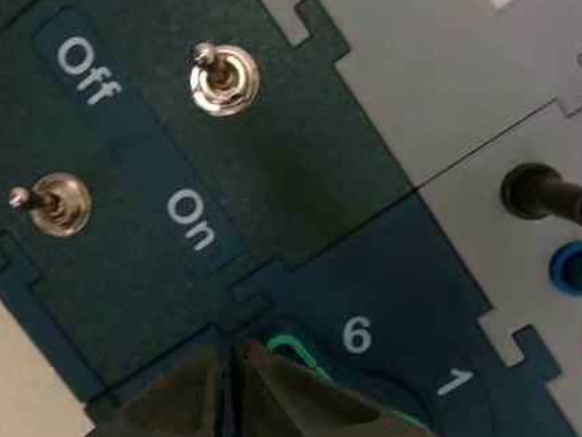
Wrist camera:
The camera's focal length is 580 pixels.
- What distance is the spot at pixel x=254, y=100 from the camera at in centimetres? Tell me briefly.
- Depth: 14.8 centimeters.
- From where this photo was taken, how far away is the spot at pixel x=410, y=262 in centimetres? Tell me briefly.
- 15.6 centimeters or so.
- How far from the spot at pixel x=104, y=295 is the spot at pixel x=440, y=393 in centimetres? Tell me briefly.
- Roughly 9.4 centimeters.
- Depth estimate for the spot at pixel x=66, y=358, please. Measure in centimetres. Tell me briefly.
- Depth: 15.7 centimeters.
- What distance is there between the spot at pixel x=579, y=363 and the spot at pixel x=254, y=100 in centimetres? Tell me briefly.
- roughly 10.8 centimeters
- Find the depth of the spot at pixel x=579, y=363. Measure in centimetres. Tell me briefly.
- Looks like 16.2 centimeters.
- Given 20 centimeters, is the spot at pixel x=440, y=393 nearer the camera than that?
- yes
